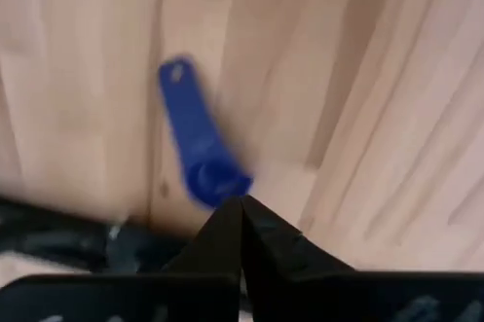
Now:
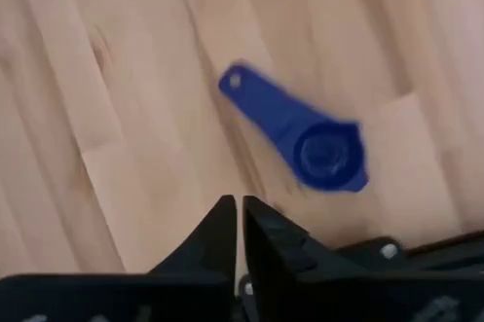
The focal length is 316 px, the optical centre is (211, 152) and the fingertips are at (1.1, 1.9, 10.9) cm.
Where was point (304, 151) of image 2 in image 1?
[200, 171]
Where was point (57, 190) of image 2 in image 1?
out of view
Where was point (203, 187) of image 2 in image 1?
[109, 142]
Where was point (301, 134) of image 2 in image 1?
[203, 160]
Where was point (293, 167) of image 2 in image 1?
[186, 175]
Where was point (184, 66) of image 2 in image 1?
[133, 29]
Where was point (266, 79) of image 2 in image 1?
[202, 93]
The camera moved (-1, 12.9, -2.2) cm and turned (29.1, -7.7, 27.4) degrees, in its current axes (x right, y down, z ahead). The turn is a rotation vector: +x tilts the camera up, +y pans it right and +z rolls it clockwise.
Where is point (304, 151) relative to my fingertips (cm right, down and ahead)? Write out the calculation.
Same point in image 1: (200, 171)
Lens distortion: small
Corrected for the turn = (200, 171) rotated by (-29.1, 7.7, -27.4) degrees = (299, 340)
Shift in y = 340 - 151 = 189 px
Pixels from centre = 340 - 152 = 188 px
Depth = (focal length · move down - pixels from centre · move ahead) / shift = (316 · 12.9 - 188 · (-2.2)) / 189 = (4076.4 - (-413.6)) / 189 = 4490 / 189 = 23.8 cm
Right of the camera = (x - centre x) · depth / focal length = (304 - 211) · 23.8 / 316 = 7.0 cm
Down from the camera = (y - centre y) · depth / focal length = (151 - 152) · 23.8 / 316 = -0.1 cm
From the fingertips = (right, down, depth) - fingertips = (7.0, -0.1, 23.8) - (1.1, 1.9, 10.9) = (5.9, -2.0, 12.9) cm
Between the fingers? no
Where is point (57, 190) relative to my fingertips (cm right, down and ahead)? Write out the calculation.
Same point in image 1: out of view, so can't triangulate
Depth by eye ≈ 29.5 cm
Right of the camera = (x - centre x) · depth / focal length = (57 - 211) · 29.5 / 316 = -14.4 cm
Down from the camera = (y - centre y) · depth / focal length = (190 - 152) · 29.5 / 316 = 3.5 cm
From the fingertips = (right, down, depth) - fingertips = (-14.4, 3.5, 29.5) - (1.1, 1.9, 10.9) = (-15.5, 1.6, 18.6) cm
Between the fingers? no
